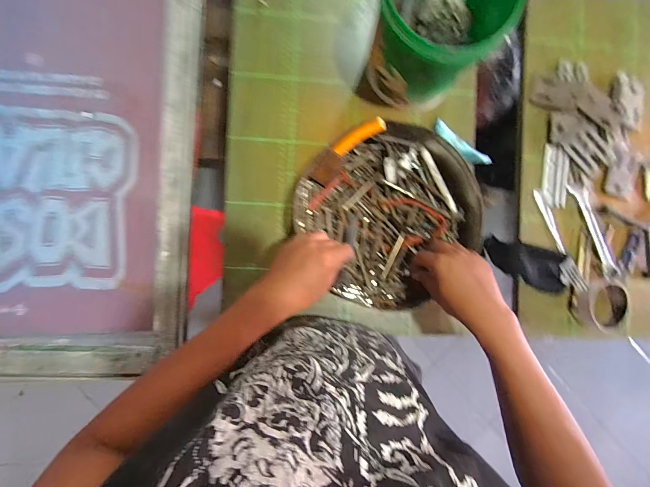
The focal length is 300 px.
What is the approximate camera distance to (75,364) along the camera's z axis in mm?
430

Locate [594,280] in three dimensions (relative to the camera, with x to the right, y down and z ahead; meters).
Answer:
(0.444, 0.060, 0.489)

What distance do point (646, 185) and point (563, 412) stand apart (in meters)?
0.460

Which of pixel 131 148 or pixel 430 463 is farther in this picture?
pixel 131 148

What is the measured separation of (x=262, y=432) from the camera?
9.38 inches

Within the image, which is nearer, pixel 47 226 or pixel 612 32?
pixel 47 226

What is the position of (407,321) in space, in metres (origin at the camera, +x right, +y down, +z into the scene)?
(0.135, 0.127, 0.490)

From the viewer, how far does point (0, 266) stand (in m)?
0.455

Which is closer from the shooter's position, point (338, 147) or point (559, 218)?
point (338, 147)

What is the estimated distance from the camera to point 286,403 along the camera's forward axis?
274 millimetres

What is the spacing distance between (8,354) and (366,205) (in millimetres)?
545

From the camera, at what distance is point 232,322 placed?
0.346 meters

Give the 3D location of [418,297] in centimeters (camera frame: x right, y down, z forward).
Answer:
(14.3, 8.3, 45.8)

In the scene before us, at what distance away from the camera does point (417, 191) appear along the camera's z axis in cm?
49.2

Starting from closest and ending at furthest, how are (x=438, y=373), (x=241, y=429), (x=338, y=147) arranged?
(x=241, y=429) → (x=338, y=147) → (x=438, y=373)

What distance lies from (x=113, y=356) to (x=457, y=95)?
2.192 feet

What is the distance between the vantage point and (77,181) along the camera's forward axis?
46.5cm

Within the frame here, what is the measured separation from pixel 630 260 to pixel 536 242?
0.169 meters

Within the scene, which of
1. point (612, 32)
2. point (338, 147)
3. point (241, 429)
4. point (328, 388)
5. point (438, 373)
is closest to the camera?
point (241, 429)

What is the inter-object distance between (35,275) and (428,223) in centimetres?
59.1

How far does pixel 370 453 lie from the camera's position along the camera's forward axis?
24.5 centimetres

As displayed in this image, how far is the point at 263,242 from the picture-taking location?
18.92 inches

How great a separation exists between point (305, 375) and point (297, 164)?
0.320 metres
